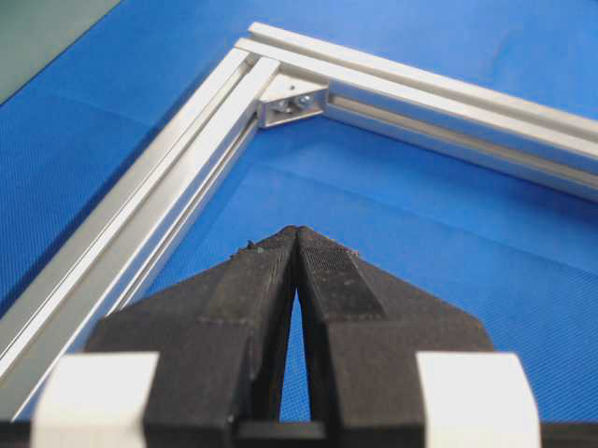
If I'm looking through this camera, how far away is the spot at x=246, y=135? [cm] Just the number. 30.2
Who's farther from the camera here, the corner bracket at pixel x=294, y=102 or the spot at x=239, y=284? corner bracket at pixel x=294, y=102
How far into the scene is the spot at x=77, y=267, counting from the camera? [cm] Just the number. 23.0
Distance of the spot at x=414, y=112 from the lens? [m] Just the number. 0.302
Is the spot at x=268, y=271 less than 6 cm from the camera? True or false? False.
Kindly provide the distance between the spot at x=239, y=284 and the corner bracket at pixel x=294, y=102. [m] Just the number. 0.225
